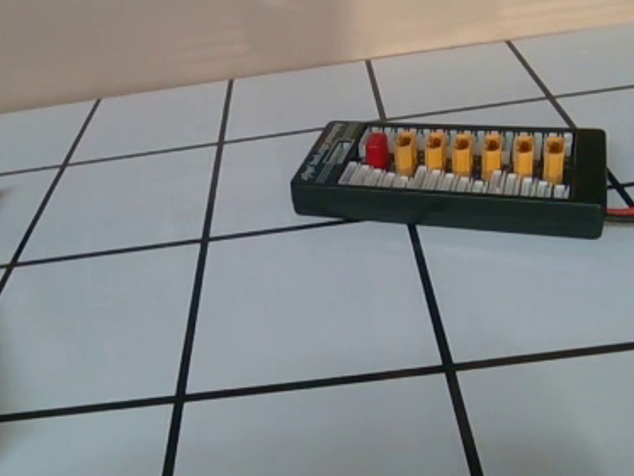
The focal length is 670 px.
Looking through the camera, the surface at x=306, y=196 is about 331 millimetres away.
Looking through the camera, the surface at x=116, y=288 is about 308 millimetres away.
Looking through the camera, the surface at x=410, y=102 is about 421 millimetres away.
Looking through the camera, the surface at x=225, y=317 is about 282 millimetres away.
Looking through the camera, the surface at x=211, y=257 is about 318 millimetres away.
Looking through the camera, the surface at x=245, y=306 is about 286 millimetres away.
